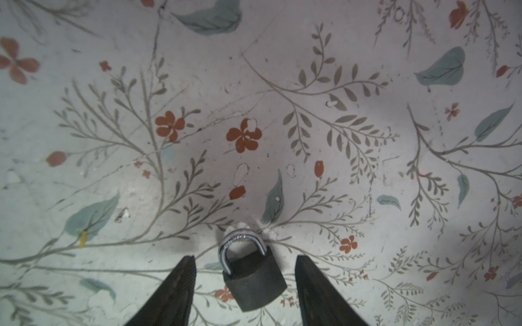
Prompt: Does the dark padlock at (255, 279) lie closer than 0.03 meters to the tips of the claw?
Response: yes

